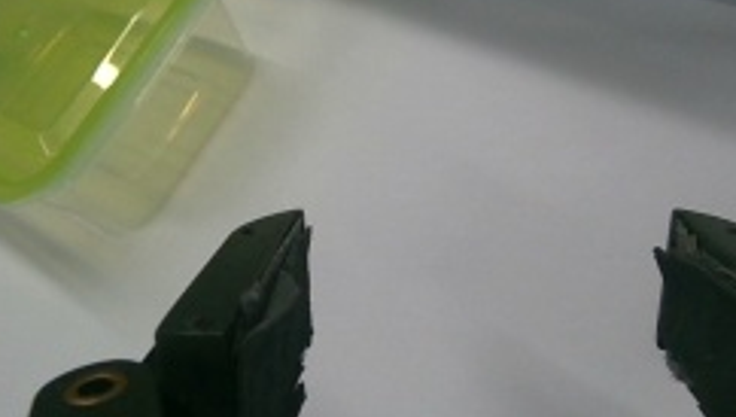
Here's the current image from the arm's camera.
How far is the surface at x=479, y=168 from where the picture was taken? Close to 8.0 in.
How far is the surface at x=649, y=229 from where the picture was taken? Close to 6.7 in.
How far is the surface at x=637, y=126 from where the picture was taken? Close to 7.3 in.
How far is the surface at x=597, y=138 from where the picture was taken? Close to 7.5 in.
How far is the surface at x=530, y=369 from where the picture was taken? Close to 6.6 in.
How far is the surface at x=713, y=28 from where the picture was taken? Close to 7.5 in.
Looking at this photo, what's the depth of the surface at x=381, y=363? Around 7.3 in.
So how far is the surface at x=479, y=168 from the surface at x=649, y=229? ~2.2 in
